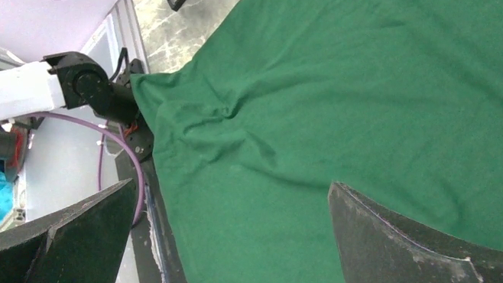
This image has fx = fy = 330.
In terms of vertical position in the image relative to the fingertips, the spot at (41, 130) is further up.
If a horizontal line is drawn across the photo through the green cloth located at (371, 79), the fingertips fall below it.
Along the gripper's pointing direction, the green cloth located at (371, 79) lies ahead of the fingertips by 0.185 m.
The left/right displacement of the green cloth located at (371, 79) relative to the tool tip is 0.134 m to the right.
